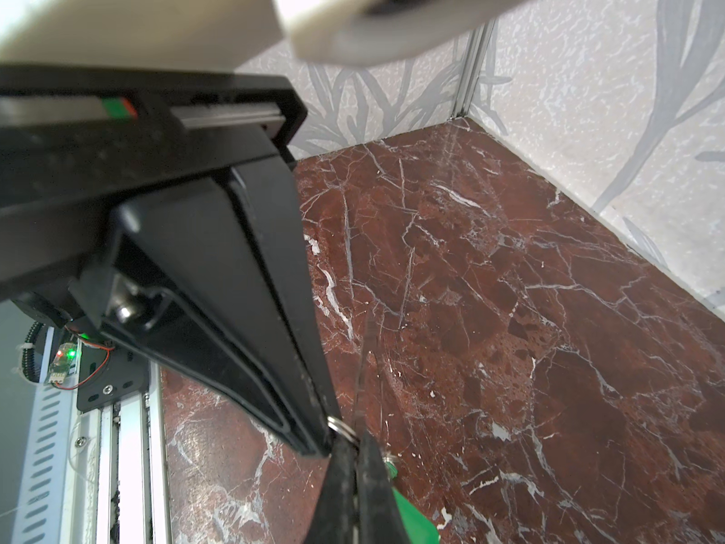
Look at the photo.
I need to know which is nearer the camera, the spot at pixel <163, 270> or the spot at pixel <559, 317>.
The spot at pixel <163, 270> is closer to the camera.
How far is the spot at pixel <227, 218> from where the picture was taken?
I'd estimate 70 millimetres.
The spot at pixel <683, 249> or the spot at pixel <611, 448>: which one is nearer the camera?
The nearer one is the spot at pixel <611, 448>.
